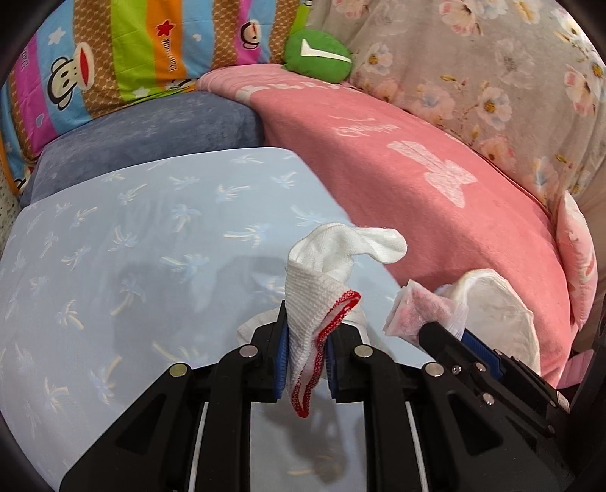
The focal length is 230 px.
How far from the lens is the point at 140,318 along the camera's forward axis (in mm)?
180

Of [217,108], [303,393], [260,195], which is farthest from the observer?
[217,108]

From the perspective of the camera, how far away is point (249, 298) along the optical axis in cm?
22.6

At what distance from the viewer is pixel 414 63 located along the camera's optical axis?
27.20 inches

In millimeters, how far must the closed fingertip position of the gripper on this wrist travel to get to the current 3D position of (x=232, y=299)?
119

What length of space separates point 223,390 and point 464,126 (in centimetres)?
110.8

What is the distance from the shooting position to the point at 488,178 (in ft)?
1.855

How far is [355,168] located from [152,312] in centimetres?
43.4

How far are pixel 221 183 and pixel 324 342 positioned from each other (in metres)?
0.312

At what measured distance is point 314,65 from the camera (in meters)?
0.866

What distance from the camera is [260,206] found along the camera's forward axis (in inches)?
12.37

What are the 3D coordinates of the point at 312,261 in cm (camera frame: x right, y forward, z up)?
(0.2, 12.5, -0.7)

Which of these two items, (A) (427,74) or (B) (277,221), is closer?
(B) (277,221)

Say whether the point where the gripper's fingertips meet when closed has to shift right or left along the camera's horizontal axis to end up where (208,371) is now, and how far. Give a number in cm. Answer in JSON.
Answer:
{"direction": "left", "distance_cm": 3.7}

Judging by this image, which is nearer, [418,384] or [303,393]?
[418,384]

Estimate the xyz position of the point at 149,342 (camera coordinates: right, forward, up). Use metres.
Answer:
(-0.150, 0.169, -0.088)

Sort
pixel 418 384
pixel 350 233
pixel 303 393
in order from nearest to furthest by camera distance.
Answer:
pixel 418 384 < pixel 303 393 < pixel 350 233

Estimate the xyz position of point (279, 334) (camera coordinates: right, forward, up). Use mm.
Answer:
(-11, 87, -34)

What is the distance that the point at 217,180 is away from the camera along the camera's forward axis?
0.332m

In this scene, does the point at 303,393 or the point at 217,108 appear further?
the point at 217,108

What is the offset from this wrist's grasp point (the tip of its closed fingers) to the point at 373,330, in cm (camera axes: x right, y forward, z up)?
(6.9, 10.0, -5.2)

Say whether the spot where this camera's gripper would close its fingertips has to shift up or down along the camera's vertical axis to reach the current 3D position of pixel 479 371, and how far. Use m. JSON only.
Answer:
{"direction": "down", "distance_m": 0.023}

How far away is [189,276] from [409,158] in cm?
47.0

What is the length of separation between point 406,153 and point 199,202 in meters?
0.437

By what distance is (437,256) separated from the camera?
40.4 cm

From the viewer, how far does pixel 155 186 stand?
0.972ft

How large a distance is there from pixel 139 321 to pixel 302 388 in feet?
0.620
